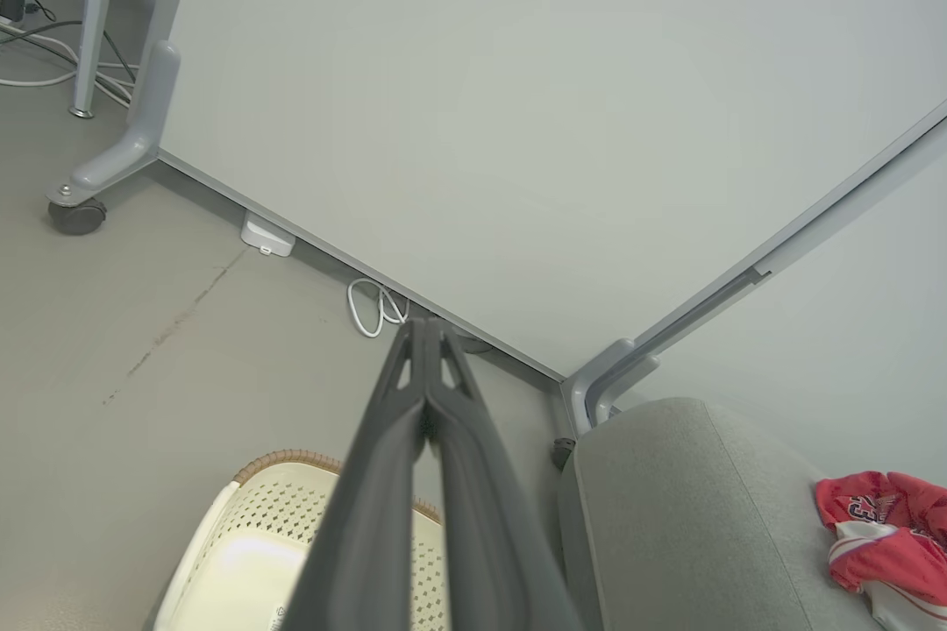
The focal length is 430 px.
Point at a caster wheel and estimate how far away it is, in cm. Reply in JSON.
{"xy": [76, 220], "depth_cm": 57.6}
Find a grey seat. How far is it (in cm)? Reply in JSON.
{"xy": [696, 537], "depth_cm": 48.4}
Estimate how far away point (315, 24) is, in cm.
57.5
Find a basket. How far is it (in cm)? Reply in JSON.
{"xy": [237, 572], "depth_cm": 43.3}
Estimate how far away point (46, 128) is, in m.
0.685
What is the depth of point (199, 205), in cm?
77.0
